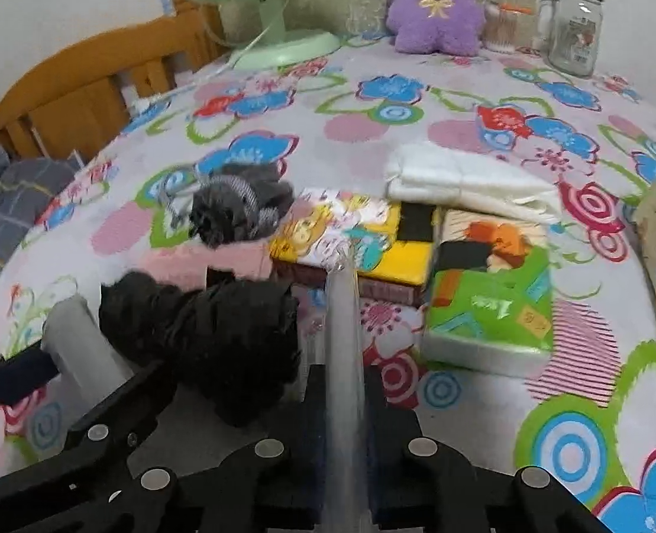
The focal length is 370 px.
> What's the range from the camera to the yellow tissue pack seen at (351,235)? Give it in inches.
6.5 in
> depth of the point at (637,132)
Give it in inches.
10.6 in
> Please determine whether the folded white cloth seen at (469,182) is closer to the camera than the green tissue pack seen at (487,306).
No
